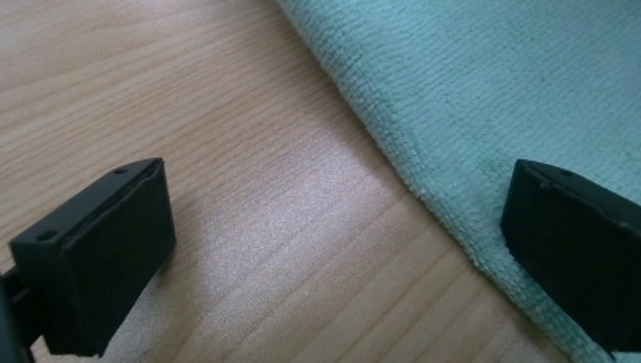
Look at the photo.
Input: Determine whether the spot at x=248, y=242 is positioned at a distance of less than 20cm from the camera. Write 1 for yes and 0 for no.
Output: 1
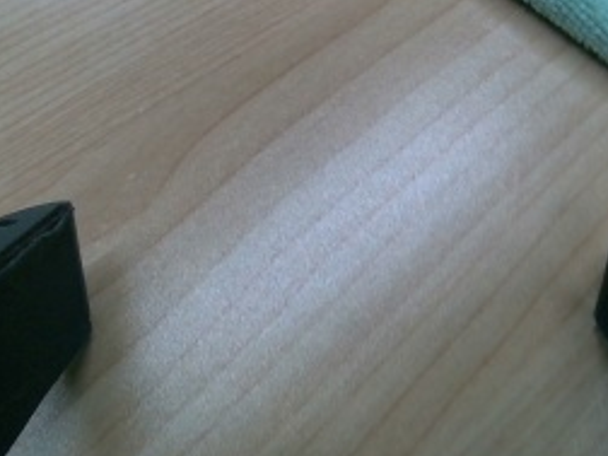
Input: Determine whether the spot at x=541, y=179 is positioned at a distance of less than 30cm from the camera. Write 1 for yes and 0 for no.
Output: 1
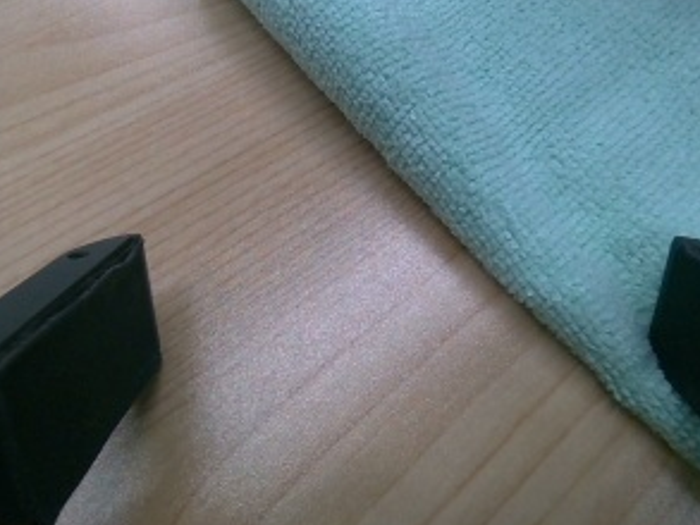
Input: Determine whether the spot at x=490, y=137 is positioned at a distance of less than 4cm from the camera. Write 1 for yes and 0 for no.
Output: 0
